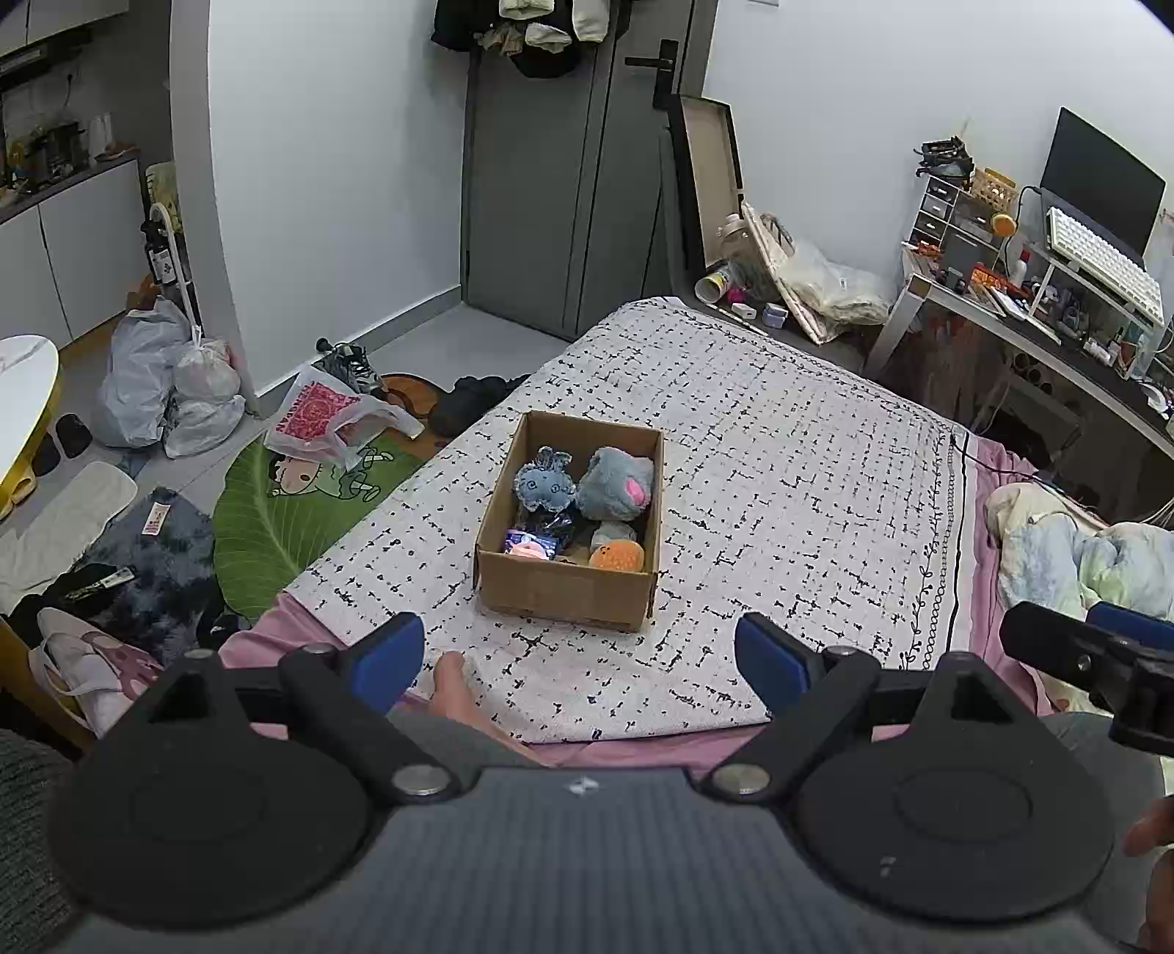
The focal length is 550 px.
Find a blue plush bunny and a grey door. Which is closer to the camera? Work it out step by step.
Blue plush bunny: at (543, 479), depth ≈ 56.4 cm
Grey door: at (559, 169), depth ≈ 147.4 cm
Comparison: 56.4 < 147.4
Closer to the camera: blue plush bunny
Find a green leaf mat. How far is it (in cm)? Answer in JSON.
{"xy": [293, 515], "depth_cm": 112.9}
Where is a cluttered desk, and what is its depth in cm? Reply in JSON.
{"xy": [1029, 307], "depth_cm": 83.7}
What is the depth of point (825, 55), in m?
0.909
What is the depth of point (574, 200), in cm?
151.6
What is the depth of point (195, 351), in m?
1.127
